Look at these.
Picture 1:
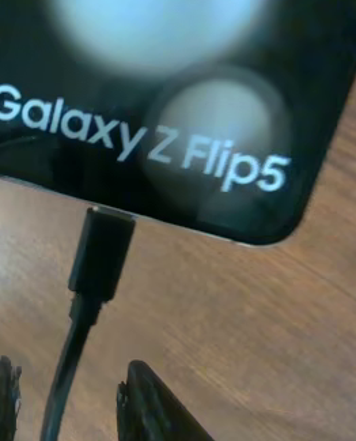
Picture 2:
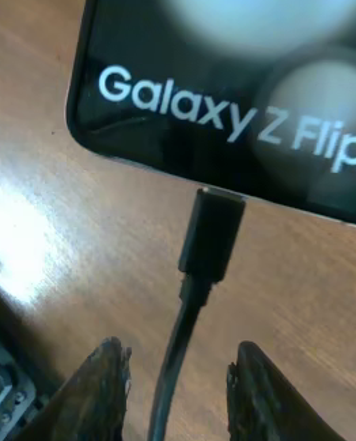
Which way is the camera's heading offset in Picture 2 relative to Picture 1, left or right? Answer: left
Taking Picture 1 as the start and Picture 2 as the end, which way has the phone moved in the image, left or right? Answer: right
